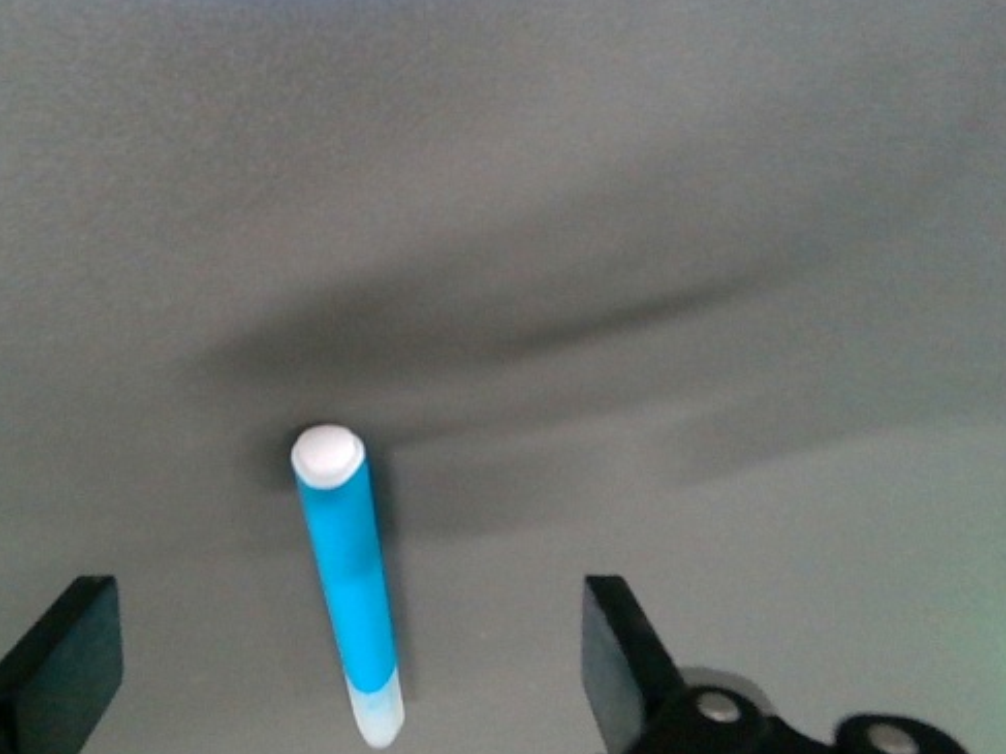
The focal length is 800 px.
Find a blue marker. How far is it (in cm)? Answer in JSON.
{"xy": [329, 463], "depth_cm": 16.7}
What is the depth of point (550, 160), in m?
0.131
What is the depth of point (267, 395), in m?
0.166
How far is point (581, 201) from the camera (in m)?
0.137
